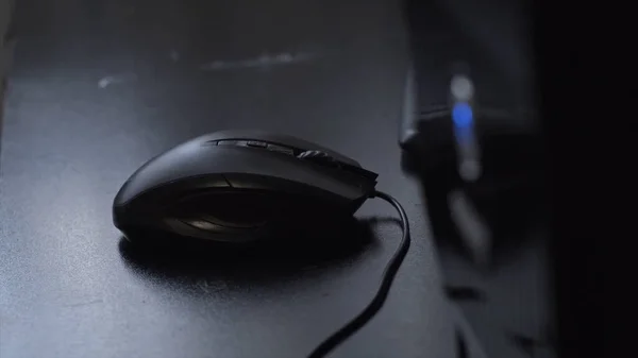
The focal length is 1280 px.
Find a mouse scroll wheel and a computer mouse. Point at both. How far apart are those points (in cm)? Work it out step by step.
Mouse scroll wheel: at (319, 158), depth: about 59.2 cm
Computer mouse: at (240, 188), depth: about 56.8 cm
Offset across the image: about 3.8 cm
Depth offset = 59.2 - 56.8 = 2.4 cm
Distance = sqrt(offset across the image^2 + depth offset^2) = sqrt(3.8^2 + 2.4^2) = 4.5 cm
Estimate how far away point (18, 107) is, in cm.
75.9
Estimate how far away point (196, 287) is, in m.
0.556
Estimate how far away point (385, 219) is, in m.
0.607
